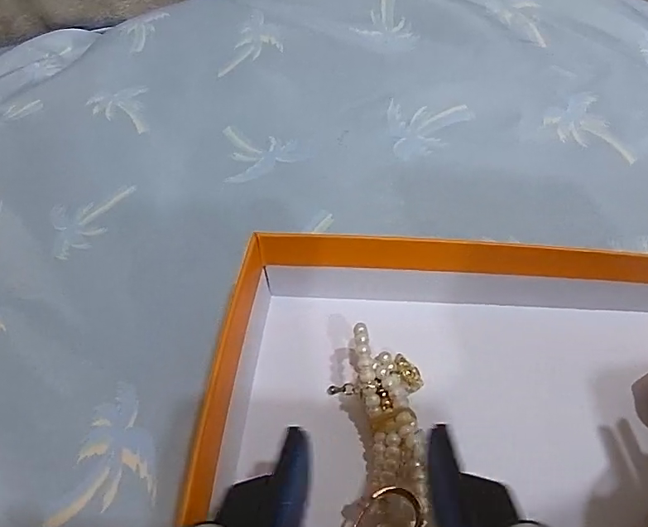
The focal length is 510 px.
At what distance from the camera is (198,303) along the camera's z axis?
0.19 m

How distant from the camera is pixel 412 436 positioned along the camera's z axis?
140 millimetres

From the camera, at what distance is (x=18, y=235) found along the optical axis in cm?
22.3

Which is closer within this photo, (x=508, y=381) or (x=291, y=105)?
(x=508, y=381)

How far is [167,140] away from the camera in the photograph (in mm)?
260

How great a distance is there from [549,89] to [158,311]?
233mm

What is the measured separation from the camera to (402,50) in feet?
0.91

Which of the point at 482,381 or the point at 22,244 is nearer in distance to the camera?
the point at 482,381

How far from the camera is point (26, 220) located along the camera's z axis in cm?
22.8

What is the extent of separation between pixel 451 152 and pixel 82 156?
196mm

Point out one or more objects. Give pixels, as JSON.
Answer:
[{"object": "pearl bracelet", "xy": [386, 416]}, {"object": "small gold hoop", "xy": [395, 508]}]

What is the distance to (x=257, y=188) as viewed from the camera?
236mm

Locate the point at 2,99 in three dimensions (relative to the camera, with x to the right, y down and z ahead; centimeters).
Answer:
(-22.7, -11.9, 29.4)

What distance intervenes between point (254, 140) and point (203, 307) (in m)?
0.11

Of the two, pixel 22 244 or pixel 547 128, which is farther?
pixel 547 128

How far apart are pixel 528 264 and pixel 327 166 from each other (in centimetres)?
11.3

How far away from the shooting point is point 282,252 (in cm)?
17.5

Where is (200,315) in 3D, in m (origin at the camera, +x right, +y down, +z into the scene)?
(-0.047, 0.019, 0.189)
